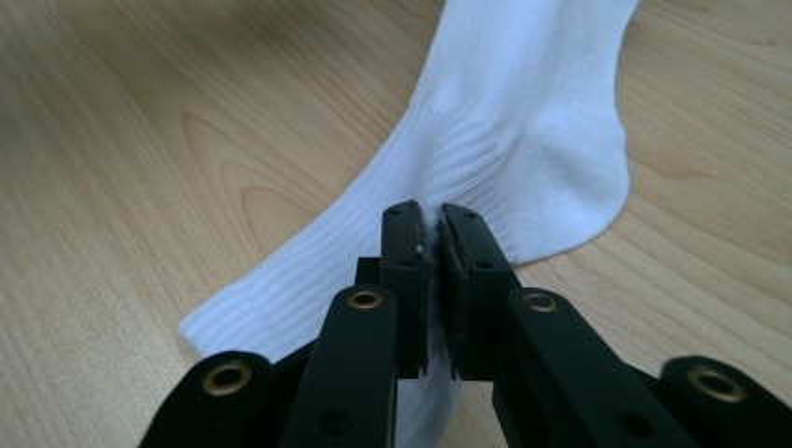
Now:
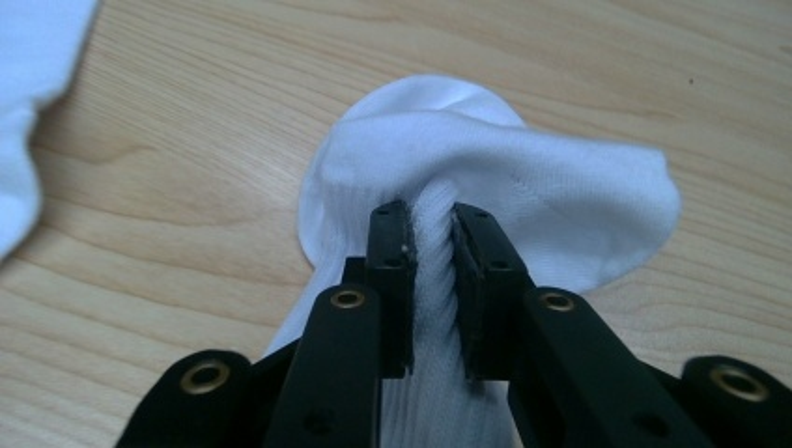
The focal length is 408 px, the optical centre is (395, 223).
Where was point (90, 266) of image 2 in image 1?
[687, 266]
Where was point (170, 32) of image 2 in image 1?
[701, 79]
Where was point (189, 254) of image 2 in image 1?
[779, 288]
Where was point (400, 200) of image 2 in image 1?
moved
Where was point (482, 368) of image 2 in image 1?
on the gripper
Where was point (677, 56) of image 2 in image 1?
out of view
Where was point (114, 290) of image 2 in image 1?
[715, 296]
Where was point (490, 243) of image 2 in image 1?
on the gripper
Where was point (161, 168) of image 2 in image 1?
[728, 200]
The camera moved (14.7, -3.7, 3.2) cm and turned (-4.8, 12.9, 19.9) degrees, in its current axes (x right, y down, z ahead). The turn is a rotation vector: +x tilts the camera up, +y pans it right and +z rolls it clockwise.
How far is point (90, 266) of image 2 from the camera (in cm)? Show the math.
Match in image 1: (687, 266)
Lens distortion: small
Without the rotation = (687, 266) rotated by (4.8, -12.9, -19.9) degrees = (560, 154)
Shift in x = 560 - 90 = 470 px
Pixels from centre = 560 - 395 = 165 px
Depth = (focal length * move right - pixels from centre * move ahead) / shift = (408 * 14.7 - 165 * 3.2) / 470 = (5997.6 - 528) / 470 = 5469.6 / 470 = 11.6 cm
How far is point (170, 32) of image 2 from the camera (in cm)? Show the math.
Match in image 1: (701, 79)
Lens distortion: small
Without the rotation = (701, 79) rotated by (4.8, -12.9, -19.9) degrees = (522, -16)
Shift in x = 522 - 170 = 352 px
Pixels from centre = 522 - 395 = 127 px
Depth = (focal length * move right - pixels from centre * move ahead) / shift = (408 * 14.7 - 127 * 3.2) / 352 = (5997.6 - 406.4) / 352 = 5591.2 / 352 = 15.9 cm
